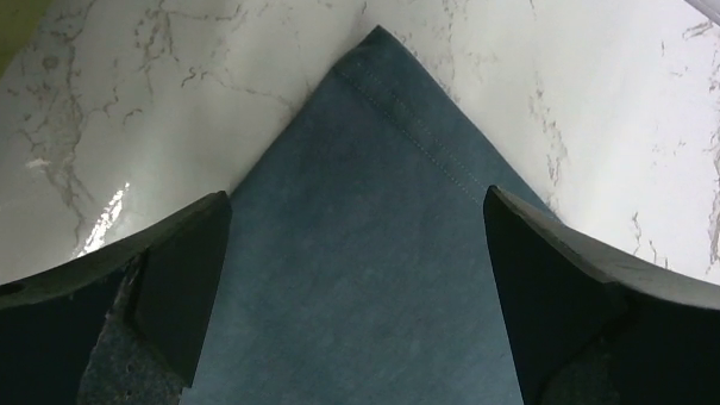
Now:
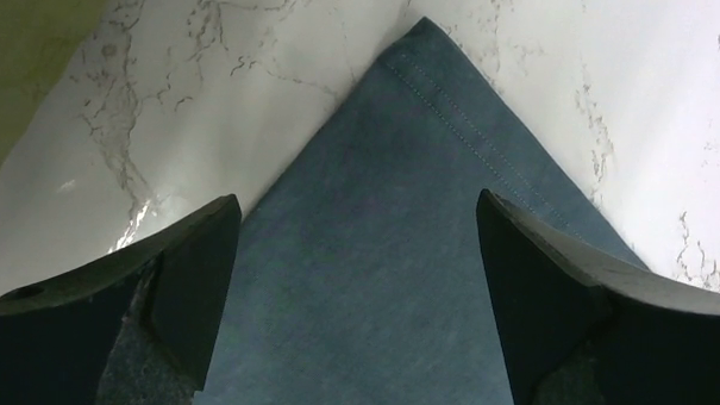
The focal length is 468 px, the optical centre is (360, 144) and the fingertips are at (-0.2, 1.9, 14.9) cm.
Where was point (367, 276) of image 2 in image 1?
[327, 288]
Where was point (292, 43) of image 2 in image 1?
[244, 53]
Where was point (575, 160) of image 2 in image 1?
[531, 165]
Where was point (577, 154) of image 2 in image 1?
[533, 159]
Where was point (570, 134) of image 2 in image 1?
[525, 139]
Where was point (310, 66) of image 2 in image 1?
[263, 76]
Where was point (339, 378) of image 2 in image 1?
[301, 393]
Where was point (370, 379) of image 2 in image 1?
[333, 392]
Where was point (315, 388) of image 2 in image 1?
out of view
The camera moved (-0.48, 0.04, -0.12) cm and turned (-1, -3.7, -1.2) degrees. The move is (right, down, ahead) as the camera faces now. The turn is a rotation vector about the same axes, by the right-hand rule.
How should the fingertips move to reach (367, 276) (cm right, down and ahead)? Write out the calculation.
Match in image 1: (327, 288)
Lens distortion: small
Corrected for the turn = (327, 288) rotated by (1, 3.7, 1.2) degrees = (354, 278)
Parallax in x = 354 - 367 = -13 px
Pixels from centre = 354 - 360 = -6 px
Depth = (focal length · move right - pixels from centre · move ahead) / parallax = (468 · (-0.48) - (-6) · (-0.12)) / (-13) = (-224.64 - 0.72) / (-13) = -225.36 / (-13) = 17.3 cm
Right of the camera = (x - centre x) · depth / focal length = (367 - 360) · 17.3 / 468 = 0.3 cm
Down from the camera = (y - centre y) · depth / focal length = (276 - 144) · 17.3 / 468 = 4.9 cm
Offset = (right, down, depth) - fingertips = (0.3, 4.9, 17.3) - (-0.2, 1.9, 14.9) = (0.5, 3.0, 2.4) cm
If I closed now, would that point be between the fingertips? no
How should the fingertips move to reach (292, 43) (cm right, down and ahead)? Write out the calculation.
Match in image 1: (244, 53)
Lens distortion: small
Corrected for the turn = (244, 53) rotated by (1, 3.7, 1.2) degrees = (277, 44)
Parallax in x = 277 - 292 = -15 px
Pixels from centre = 277 - 360 = -83 px
Depth = (focal length · move right - pixels from centre · move ahead) / parallax = (468 · (-0.48) - (-83) · (-0.12)) / (-15) = (-224.64 - 9.96) / (-15) = -234.6 / (-15) = 15.6 cm
Right of the camera = (x - centre x) · depth / focal length = (292 - 360) · 15.6 / 468 = -2.3 cm
Down from the camera = (y - centre y) · depth / focal length = (43 - 144) · 15.6 / 468 = -3.4 cm
Offset = (right, down, depth) - fingertips = (-2.3, -3.4, 15.6) - (-0.2, 1.9, 14.9) = (-2.1, -5.3, 0.7) cm
If I closed now, would that point be between the fingertips? no
